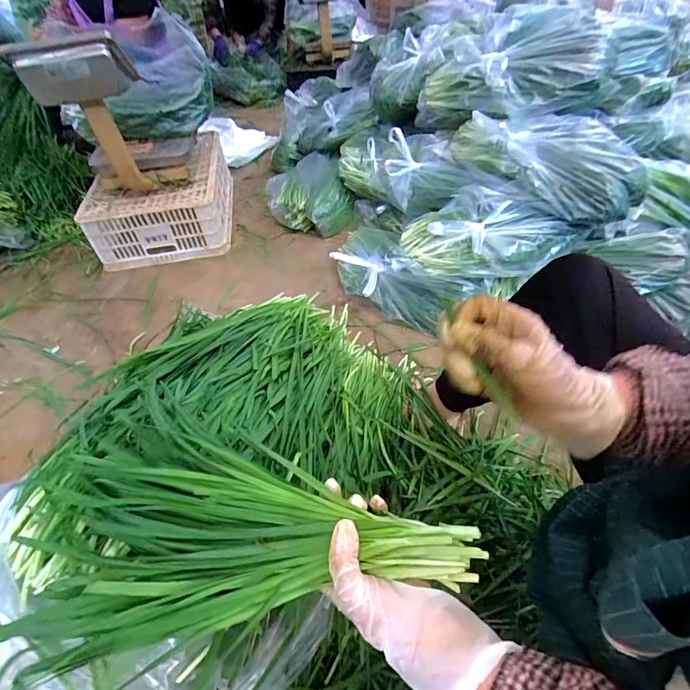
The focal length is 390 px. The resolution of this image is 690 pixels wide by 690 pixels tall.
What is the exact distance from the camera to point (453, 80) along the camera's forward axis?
105.8 centimetres

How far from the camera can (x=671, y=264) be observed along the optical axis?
0.915 metres

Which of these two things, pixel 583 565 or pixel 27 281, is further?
pixel 27 281

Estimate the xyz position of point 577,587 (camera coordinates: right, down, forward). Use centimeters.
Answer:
(19.8, 20.7, 33.4)

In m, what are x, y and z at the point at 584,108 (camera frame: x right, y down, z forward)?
(0.617, -0.609, 1.008)

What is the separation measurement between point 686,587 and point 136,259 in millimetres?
1422

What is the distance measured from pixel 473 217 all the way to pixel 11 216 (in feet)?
4.801

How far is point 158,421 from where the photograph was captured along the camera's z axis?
489 mm

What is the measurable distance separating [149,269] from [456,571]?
4.137ft

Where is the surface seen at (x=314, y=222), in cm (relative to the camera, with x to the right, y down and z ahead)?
(-10.1, -40.7, 130.1)

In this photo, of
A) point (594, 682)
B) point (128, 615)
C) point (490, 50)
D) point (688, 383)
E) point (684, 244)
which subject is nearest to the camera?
point (594, 682)

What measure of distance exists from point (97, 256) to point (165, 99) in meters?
0.544

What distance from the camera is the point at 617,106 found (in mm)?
1039

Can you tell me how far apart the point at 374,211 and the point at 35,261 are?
1.138 metres

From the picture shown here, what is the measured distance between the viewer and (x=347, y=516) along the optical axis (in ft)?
1.101

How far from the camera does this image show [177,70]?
3.838 ft

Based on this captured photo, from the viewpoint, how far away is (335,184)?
4.298 feet

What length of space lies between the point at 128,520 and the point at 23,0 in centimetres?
220.6

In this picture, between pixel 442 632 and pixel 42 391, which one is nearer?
pixel 442 632

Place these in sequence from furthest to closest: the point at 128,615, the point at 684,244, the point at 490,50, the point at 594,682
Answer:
1. the point at 490,50
2. the point at 684,244
3. the point at 128,615
4. the point at 594,682

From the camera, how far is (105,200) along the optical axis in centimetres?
119.2

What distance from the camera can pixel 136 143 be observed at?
1.184 m
